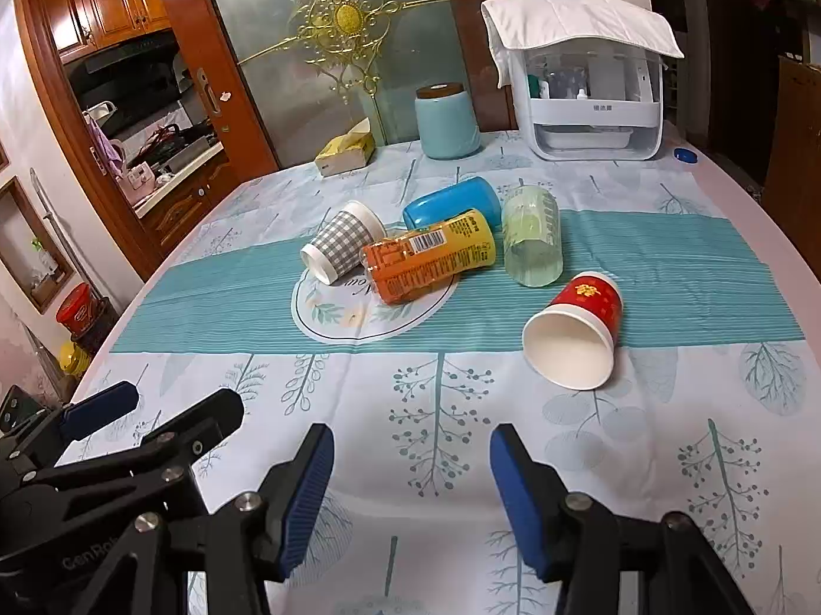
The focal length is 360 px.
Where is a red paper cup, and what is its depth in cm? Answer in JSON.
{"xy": [569, 342], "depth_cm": 26.4}
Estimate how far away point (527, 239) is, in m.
0.30
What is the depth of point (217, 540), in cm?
6.3
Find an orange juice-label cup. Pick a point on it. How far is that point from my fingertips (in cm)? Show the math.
Where the fingertips would meet: pixel (414, 436), depth ≈ 12.9 cm
Orange juice-label cup: pixel (405, 265), depth ≈ 33.6 cm
Forward = object depth − fingertip depth = 33.6 − 12.9 = 20.7 cm
Right of the fingertips ≈ -0.7 cm
Down from the fingertips ≈ -10.5 cm
Straight-line distance = √(forward² + right² + down²) = √(20.7² + (-0.7)² + (-10.5)²) = 23.2 cm
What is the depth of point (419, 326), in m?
0.34
